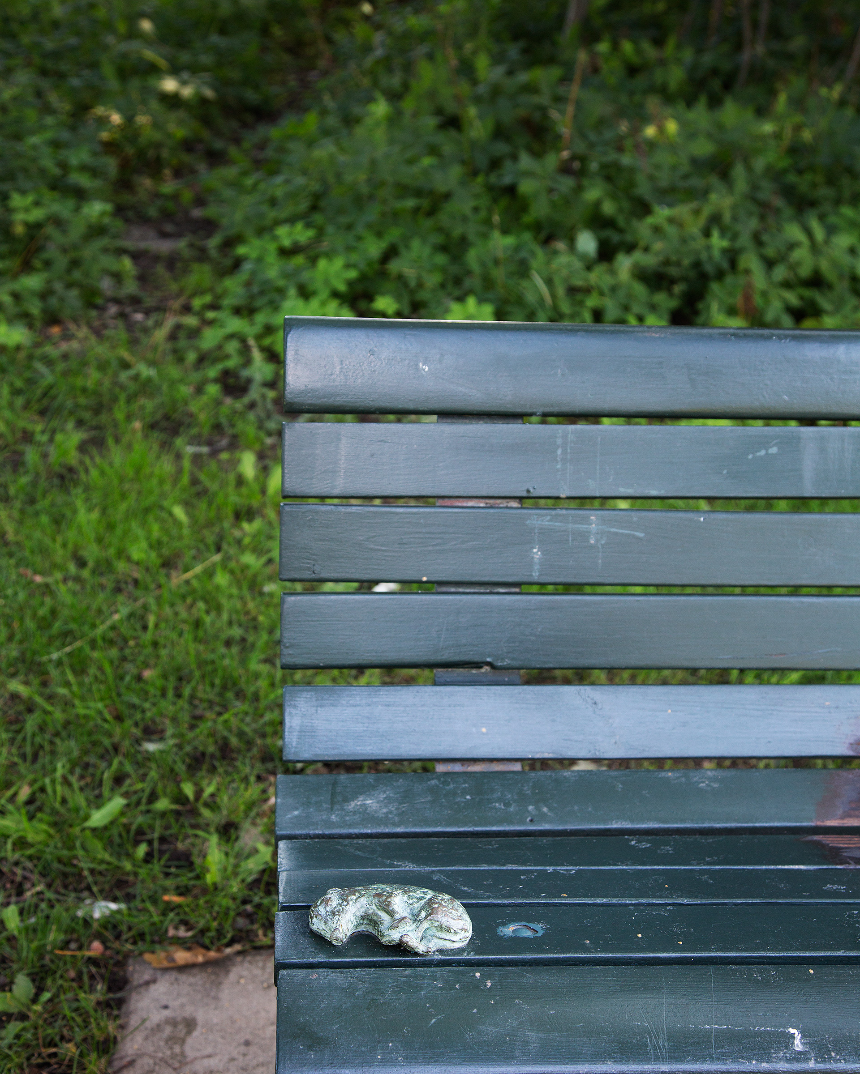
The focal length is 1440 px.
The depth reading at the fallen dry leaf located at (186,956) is one hundred fifty-five centimetres.
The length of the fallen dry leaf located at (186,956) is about eleven centimetres.
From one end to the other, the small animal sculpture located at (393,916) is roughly thirteen centimetres.
